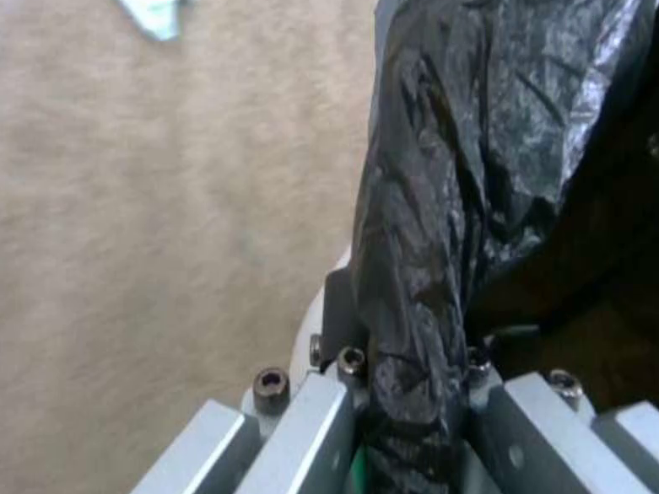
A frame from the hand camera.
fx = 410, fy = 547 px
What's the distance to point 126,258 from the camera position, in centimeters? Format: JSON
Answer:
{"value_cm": 36.9}
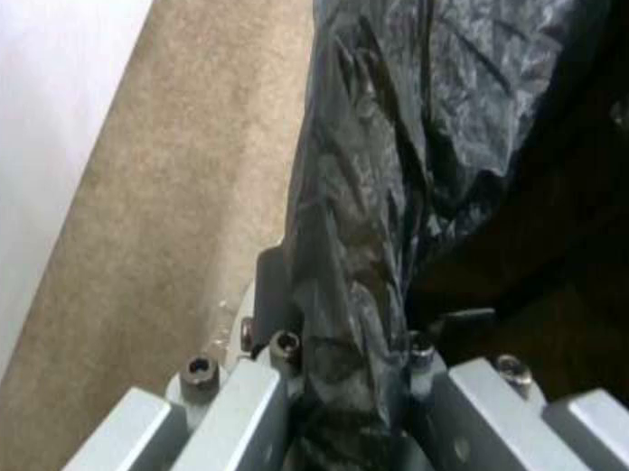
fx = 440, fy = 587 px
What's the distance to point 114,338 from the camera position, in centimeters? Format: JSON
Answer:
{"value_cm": 36.9}
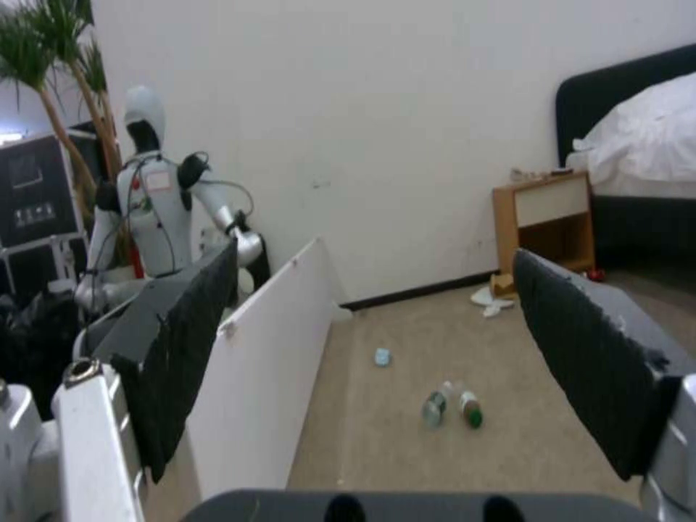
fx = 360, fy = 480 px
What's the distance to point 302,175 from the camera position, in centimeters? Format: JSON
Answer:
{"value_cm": 225.5}
